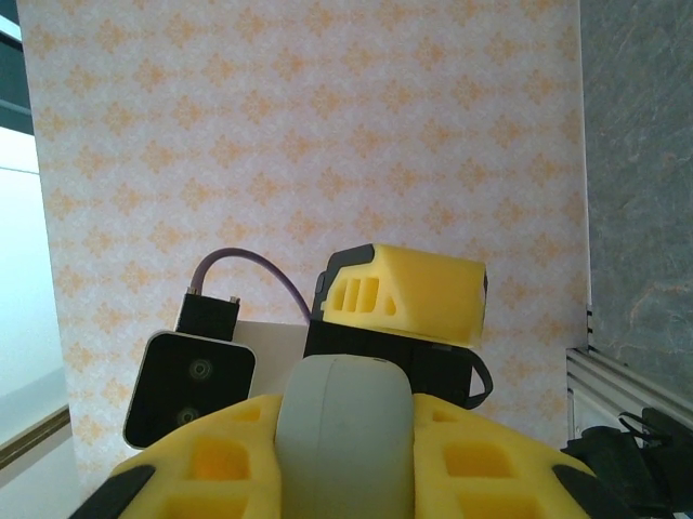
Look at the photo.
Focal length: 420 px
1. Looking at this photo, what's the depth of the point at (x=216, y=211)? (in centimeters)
Around 75.6 cm.
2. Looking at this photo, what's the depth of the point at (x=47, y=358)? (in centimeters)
Around 207.3 cm.
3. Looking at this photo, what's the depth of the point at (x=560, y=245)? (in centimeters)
Around 74.8 cm.
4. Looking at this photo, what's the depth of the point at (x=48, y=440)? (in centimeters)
Around 186.7 cm.
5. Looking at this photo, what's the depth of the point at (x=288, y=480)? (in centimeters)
Around 7.1 cm.
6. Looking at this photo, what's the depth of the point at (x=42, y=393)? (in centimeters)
Around 200.3 cm.
